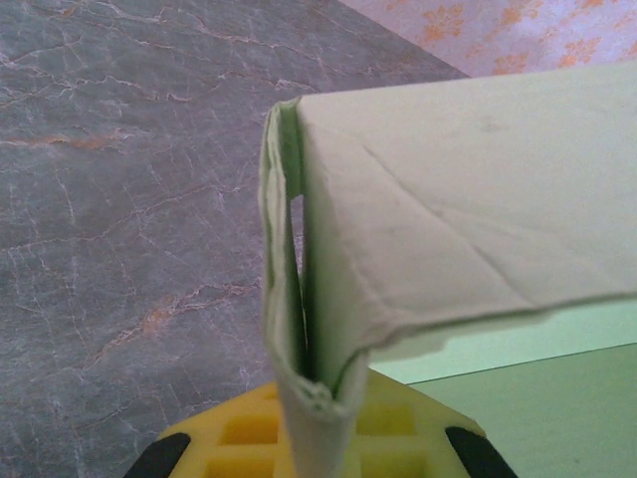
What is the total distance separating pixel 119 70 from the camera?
23.2 centimetres

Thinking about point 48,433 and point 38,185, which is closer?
point 48,433

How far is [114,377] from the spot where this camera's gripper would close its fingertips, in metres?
0.121

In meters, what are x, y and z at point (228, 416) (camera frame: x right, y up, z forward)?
(-0.015, -0.032, 0.070)

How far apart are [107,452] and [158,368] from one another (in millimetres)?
37

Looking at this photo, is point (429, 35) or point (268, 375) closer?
point (268, 375)

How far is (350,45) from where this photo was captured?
0.393 meters

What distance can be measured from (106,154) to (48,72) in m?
0.054

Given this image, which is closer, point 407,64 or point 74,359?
point 74,359

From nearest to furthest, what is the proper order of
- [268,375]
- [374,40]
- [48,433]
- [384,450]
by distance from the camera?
[384,450]
[48,433]
[268,375]
[374,40]

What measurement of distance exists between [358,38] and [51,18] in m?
0.284

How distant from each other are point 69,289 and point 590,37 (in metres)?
0.646

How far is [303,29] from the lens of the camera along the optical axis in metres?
0.356

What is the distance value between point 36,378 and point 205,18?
26.1 centimetres

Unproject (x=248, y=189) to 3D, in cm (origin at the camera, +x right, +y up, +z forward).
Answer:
(-4.2, 3.2, 25.1)

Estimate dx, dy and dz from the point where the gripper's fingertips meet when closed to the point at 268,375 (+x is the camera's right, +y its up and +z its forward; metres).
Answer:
(-0.026, -0.039, 0.117)

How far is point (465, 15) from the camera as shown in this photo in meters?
0.454

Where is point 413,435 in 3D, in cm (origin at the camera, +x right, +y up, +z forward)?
(1.6, -3.1, 6.2)

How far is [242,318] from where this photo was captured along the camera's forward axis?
21.5cm

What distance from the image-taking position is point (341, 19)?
0.403 meters

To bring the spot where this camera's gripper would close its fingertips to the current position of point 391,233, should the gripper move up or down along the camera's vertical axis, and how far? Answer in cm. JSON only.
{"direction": "up", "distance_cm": 3.5}

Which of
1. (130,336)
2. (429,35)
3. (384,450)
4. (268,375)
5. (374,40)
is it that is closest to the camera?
(384,450)

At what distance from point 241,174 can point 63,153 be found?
0.098 meters

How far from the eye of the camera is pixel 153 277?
19.7cm

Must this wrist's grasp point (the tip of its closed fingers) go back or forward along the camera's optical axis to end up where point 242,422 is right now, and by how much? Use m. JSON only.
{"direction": "back", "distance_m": 0.023}

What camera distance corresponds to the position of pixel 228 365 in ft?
0.659

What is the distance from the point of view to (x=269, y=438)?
0.072 meters
